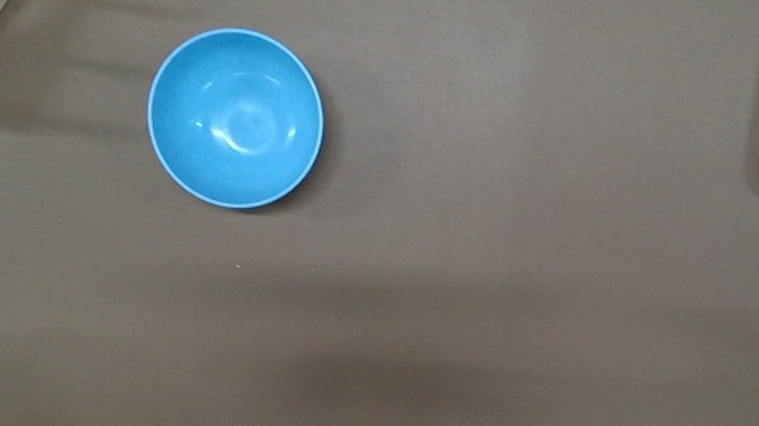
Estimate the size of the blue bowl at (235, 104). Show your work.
Actual size ≈ 13.5 cm
Edges: (235, 29), (235, 206)
Size in the image = 206 - 29 = 177 px
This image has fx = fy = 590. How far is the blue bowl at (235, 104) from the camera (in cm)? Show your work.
Depth = focal length × actual size / size in the image = 590 × 13.5 / 177 = 45.0 cm
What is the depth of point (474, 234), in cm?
52.4
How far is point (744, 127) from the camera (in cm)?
51.0
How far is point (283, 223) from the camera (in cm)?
52.1
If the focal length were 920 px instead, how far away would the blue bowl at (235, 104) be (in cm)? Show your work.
Depth = focal length × actual size / size in the image = 920 × 13.5 / 177 = 70.2 cm
